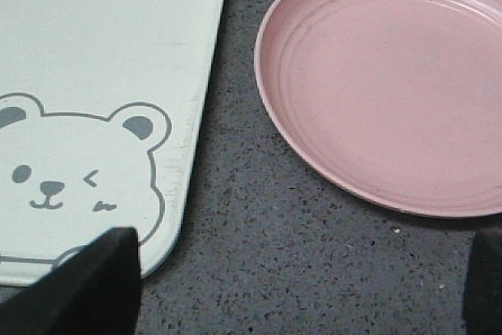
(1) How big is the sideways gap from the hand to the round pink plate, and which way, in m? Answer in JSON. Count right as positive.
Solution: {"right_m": 0.071}
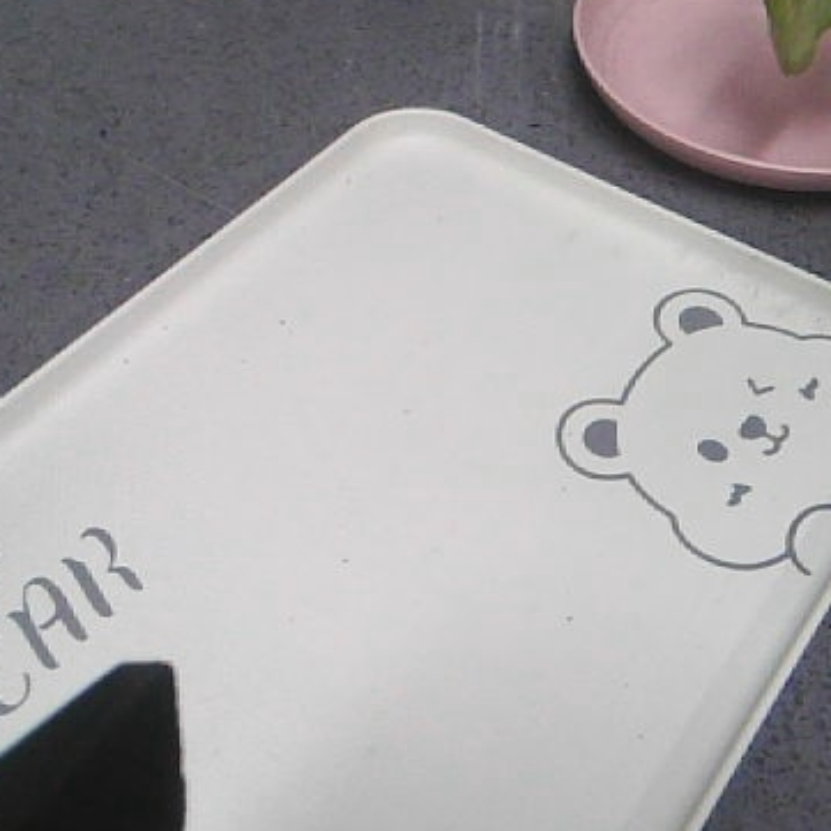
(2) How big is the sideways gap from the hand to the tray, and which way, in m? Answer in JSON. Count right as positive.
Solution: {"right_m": -0.040}
